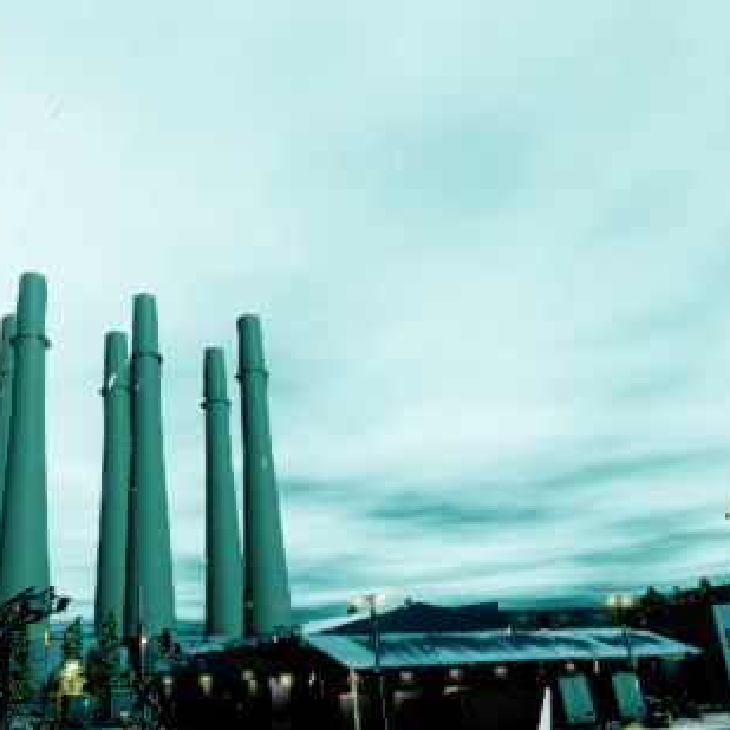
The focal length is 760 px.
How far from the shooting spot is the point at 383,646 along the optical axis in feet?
183

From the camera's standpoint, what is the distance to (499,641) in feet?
206

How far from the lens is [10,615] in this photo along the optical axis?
2957cm

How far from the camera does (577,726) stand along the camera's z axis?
167ft

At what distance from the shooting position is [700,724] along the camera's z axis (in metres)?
62.2

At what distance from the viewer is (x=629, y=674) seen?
5080 centimetres

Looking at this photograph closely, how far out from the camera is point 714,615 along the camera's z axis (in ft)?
269

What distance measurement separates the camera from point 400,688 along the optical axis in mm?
57972

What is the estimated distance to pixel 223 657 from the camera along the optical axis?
63872 millimetres
